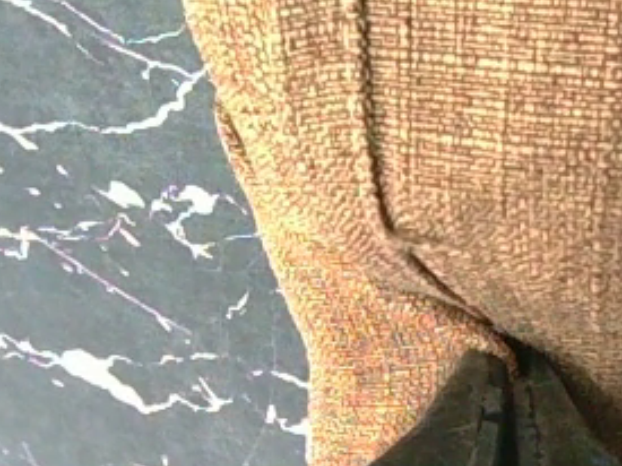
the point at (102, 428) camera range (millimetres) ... 272
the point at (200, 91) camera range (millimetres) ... 171
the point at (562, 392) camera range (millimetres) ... 117
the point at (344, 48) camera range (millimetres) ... 106
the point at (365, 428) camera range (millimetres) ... 147
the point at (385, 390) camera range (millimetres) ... 142
